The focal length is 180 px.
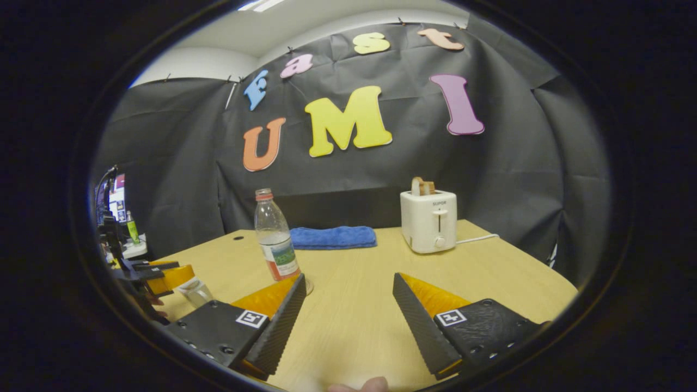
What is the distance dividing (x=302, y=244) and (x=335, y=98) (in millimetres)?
726

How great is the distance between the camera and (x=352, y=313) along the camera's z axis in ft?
0.814

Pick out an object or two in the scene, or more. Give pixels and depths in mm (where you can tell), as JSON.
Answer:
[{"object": "teapot", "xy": [197, 291]}, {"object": "white toaster", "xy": [430, 221], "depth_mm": 405}, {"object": "water bottle", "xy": [276, 237]}]

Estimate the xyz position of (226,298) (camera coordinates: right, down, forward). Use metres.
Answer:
(-0.257, 0.210, 0.280)

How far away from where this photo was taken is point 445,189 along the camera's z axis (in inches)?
24.58

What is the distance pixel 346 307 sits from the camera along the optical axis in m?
0.266

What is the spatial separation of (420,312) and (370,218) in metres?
0.668

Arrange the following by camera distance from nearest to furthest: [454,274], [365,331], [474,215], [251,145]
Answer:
1. [365,331]
2. [454,274]
3. [474,215]
4. [251,145]

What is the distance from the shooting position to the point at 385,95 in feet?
1.955

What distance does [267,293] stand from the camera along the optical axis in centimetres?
10.8

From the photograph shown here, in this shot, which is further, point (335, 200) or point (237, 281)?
point (335, 200)

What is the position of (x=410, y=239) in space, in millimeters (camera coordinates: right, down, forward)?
(179, 82, 468)

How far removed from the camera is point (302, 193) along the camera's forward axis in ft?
2.645

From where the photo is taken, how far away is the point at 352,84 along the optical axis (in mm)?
626

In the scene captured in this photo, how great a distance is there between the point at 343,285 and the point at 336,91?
0.870m

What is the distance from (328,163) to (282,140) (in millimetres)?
303

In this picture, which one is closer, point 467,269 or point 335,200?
point 467,269

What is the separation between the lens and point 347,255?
50.9 cm
